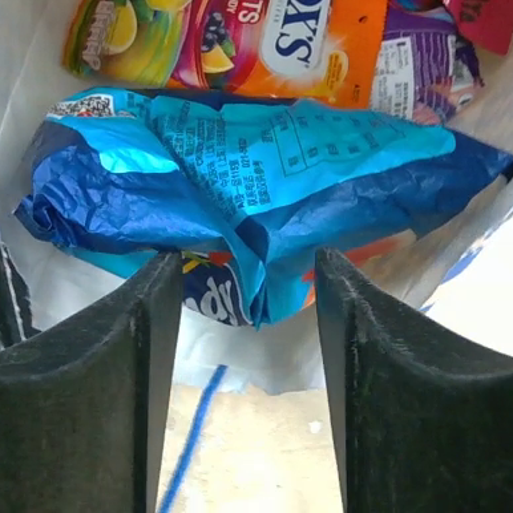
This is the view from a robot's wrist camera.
Operator: Does the crumpled blue packet located at (257, 188) fall short of being as close to the camera as the purple packet located at (416, 61)?
Robot: No.
Operator: Suppose this photo were printed on window glass so it reads correctly from indoors. Seen from outdoors, is the purple packet located at (416, 61) to the right or left of the crumpled blue packet located at (257, 188)?
Robot: Left.
Operator: First claim: the crumpled blue packet located at (257, 188) is not nearer the camera than the purple packet located at (416, 61). Second claim: the purple packet located at (416, 61) is not nearer the camera than the crumpled blue packet located at (257, 188). Which is accurate, the first claim or the second claim?
Robot: The second claim.
Operator: In a mirrored copy of the camera image, which side of the purple packet located at (416, 61) would the crumpled blue packet located at (257, 188) appear on: right or left?
Robot: Right.
Operator: Suppose the image is mirrored top-to-bottom; is the purple packet located at (416, 61) then positioned higher in it than the crumpled blue packet located at (257, 188)?
Robot: No.
